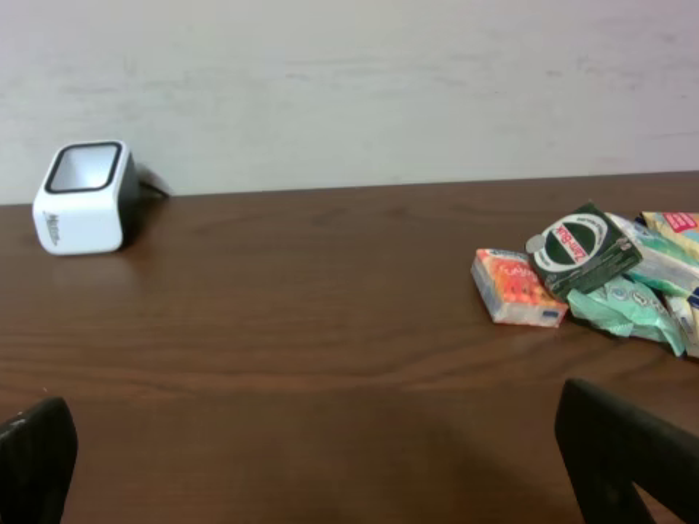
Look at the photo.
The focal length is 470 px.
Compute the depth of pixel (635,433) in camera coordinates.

3.1 inches.

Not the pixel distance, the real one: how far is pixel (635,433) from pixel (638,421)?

0.1 inches.

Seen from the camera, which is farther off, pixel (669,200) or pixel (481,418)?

Pixel (669,200).

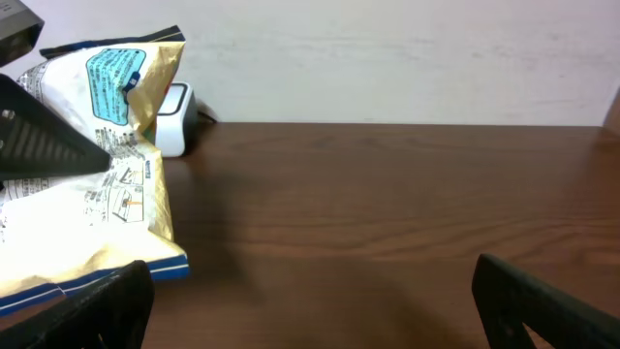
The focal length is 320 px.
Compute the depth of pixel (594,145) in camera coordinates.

20.1 inches.

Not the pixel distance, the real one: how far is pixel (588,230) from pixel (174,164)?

20.8 inches.

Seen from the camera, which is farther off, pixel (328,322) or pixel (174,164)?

Pixel (174,164).

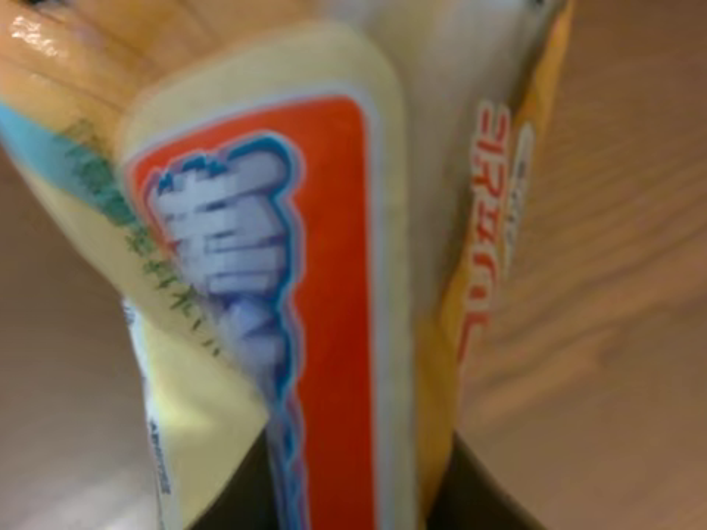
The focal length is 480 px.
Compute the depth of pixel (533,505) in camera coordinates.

11.1 inches.

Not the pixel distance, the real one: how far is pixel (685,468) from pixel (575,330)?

5.3 inches.

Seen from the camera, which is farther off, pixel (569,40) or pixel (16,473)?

Pixel (569,40).

